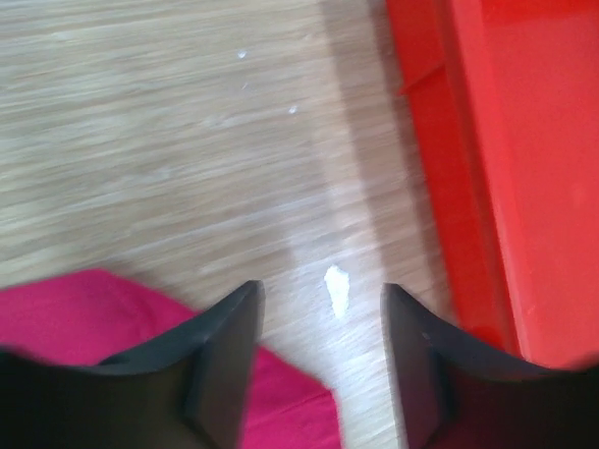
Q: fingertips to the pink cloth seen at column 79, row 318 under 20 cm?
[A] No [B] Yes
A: [B]
